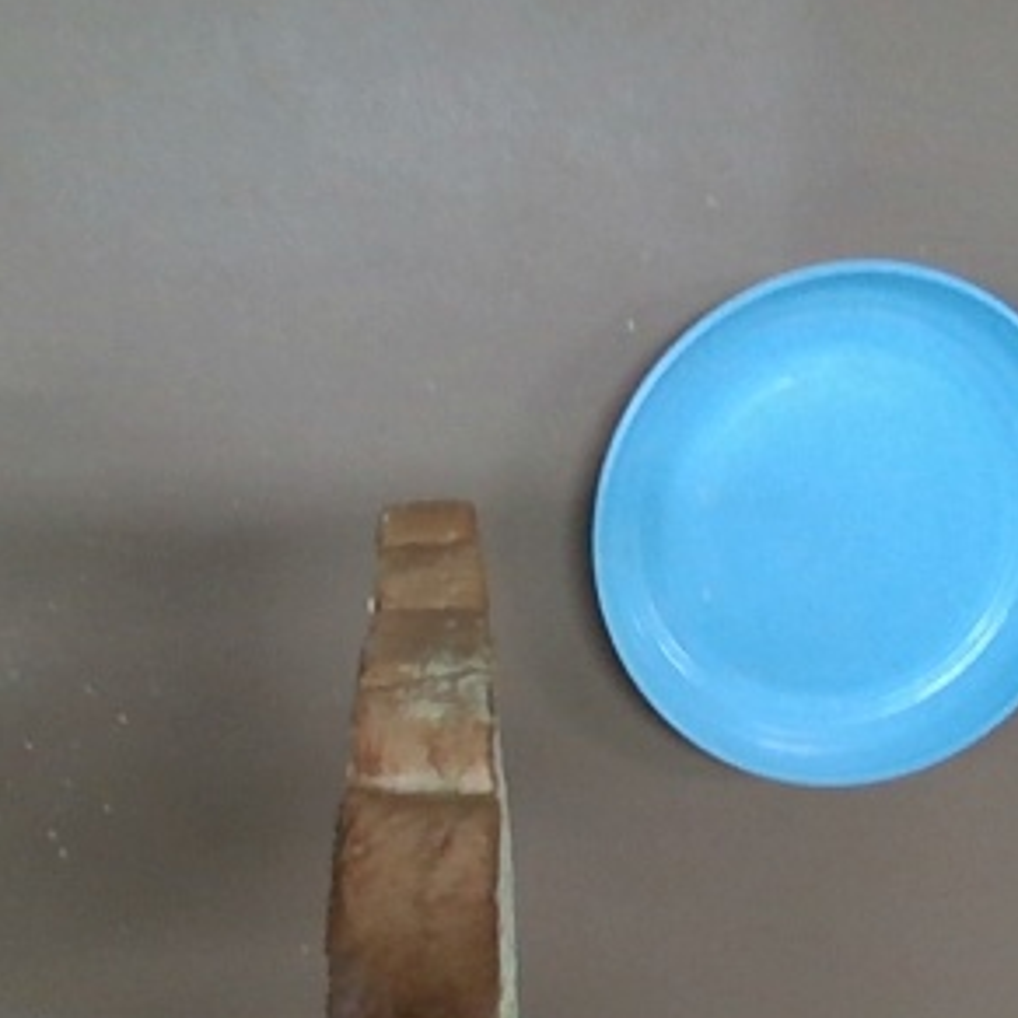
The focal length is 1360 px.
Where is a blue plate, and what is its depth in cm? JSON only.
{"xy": [844, 509], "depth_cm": 52.3}
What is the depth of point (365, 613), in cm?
51.6
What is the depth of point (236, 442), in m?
0.496
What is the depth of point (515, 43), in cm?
47.8
